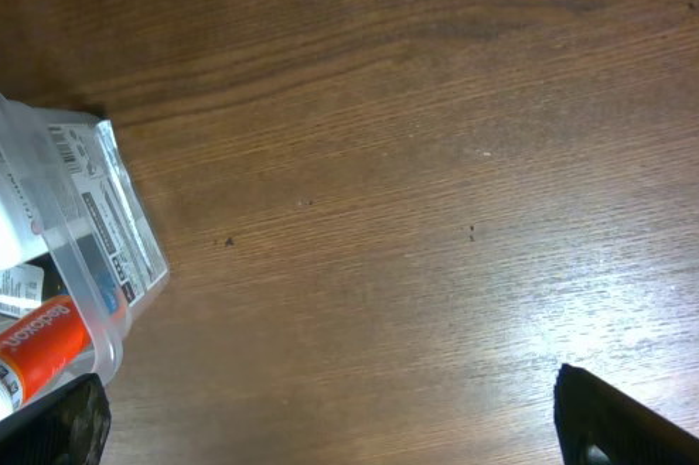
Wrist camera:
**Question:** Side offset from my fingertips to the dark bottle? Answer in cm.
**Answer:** 16.9 cm left

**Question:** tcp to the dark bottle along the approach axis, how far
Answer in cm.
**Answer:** 14.4 cm

